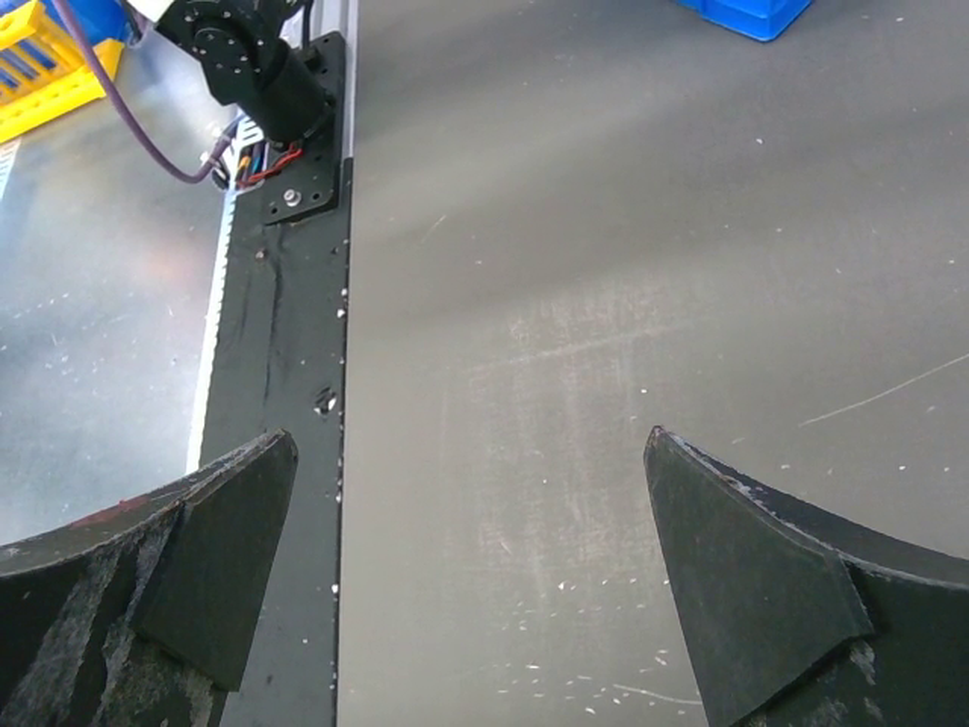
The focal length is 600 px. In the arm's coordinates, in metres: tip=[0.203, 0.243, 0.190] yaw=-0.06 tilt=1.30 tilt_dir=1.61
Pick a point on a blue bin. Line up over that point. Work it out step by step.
Blue bin: at (748, 21)
Where the gripper would land: (593, 539)
Gap right in the image ≈ 0.126 m
Gap up in the image ≈ 0.305 m
Image right, in the arm's axes = (cos(yaw), sin(yaw)) = (cos(-0.06), sin(-0.06)) = (0.998, -0.060)
Image up, in the arm's axes = (-sin(yaw), cos(yaw)) = (0.060, 0.998)
Move = gap right × image right + gap up × image up = 0.126 × (0.998, -0.060) + 0.305 × (0.060, 0.998) = (0.144, 0.297) m
New position = tip + move = (0.203, 0.243) + (0.144, 0.297) = (0.347, 0.540) m
Distance to move = √(0.144² + 0.297²) = 0.330 m
Already lined up (within 0.02 m)? 0.330 ≥ 0.02, so no
